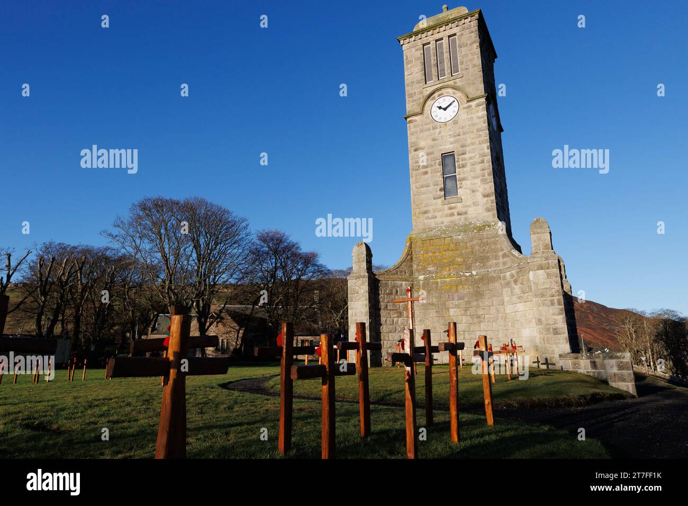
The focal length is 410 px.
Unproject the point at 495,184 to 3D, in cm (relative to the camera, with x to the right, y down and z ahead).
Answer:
(713, -321, 1920)

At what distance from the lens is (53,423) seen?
7.30 m

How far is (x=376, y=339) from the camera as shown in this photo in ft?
59.9

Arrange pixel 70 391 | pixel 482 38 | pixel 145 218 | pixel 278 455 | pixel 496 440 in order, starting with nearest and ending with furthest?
pixel 278 455, pixel 496 440, pixel 70 391, pixel 482 38, pixel 145 218

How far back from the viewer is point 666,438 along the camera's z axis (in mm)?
6984

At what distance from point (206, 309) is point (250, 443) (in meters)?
29.8

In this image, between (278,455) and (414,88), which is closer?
(278,455)

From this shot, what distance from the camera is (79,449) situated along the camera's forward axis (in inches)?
217

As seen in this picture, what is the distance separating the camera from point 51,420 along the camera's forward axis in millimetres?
7555

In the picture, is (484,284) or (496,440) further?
(484,284)

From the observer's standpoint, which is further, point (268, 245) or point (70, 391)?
point (268, 245)

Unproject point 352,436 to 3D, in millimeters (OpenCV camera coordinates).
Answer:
(126, 2830, 6266)

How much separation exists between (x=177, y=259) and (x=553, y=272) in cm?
2692

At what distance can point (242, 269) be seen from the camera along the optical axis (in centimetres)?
3703

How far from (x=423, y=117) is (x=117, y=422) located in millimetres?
18923

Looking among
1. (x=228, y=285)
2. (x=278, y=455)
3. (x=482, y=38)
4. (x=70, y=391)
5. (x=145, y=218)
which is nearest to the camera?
(x=278, y=455)

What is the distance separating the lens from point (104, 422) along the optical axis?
738 cm

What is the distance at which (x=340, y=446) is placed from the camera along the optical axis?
5758 mm

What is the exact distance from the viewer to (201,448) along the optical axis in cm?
557

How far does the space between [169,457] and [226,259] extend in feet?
108

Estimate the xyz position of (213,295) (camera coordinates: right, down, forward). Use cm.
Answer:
(-1101, 354, 3422)

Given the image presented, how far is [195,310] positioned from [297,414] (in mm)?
29741

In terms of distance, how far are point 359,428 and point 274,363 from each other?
33249 mm
